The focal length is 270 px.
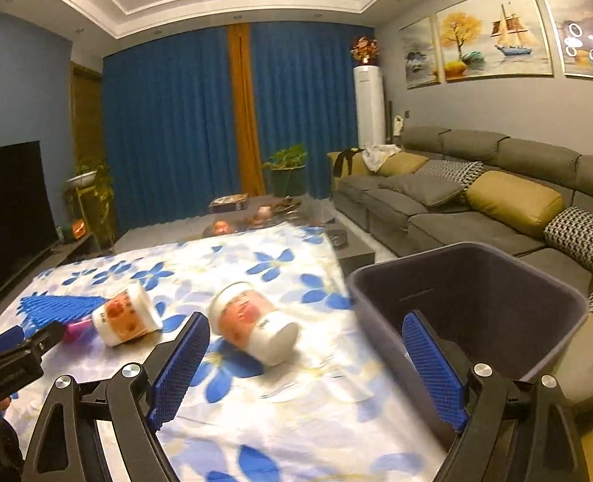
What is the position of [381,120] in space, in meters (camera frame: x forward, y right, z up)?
(2.940, 1.042, 1.494)

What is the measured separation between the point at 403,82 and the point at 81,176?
349.4 centimetres

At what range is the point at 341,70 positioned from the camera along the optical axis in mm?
2907

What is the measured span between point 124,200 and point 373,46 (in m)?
3.729

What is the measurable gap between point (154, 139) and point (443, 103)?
3.253 m

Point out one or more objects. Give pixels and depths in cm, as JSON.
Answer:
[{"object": "sofa", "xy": [457, 229], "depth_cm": 118.9}]

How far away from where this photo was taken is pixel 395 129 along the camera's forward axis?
2.973 m

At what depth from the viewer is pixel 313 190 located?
3411 millimetres

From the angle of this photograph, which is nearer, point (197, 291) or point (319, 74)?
point (197, 291)

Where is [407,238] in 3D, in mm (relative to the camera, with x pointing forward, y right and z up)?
(1522, 673, 19)

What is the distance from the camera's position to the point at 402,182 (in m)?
1.807

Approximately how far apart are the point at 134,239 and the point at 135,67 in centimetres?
219.4

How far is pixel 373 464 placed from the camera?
0.142 meters

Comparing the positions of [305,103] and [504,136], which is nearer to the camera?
[504,136]

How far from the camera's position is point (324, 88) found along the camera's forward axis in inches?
116.95

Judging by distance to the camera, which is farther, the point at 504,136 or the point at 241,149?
the point at 241,149

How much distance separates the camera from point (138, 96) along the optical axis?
2.518 m

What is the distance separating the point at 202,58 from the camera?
8.366 feet
